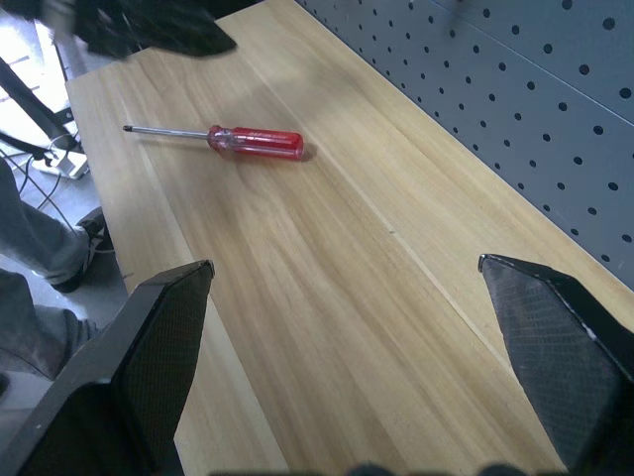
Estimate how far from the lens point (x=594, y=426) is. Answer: 0.064 metres.
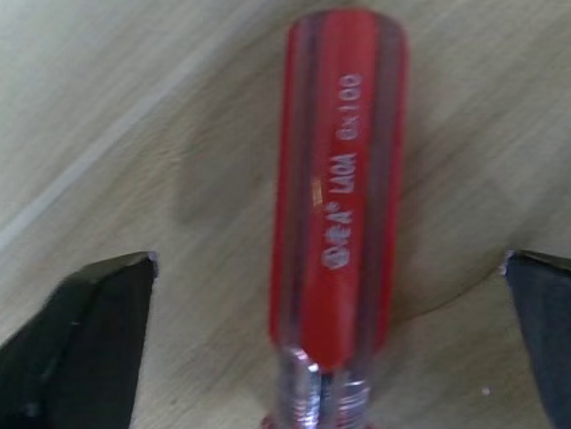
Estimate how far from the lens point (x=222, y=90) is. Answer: 0.115 metres.
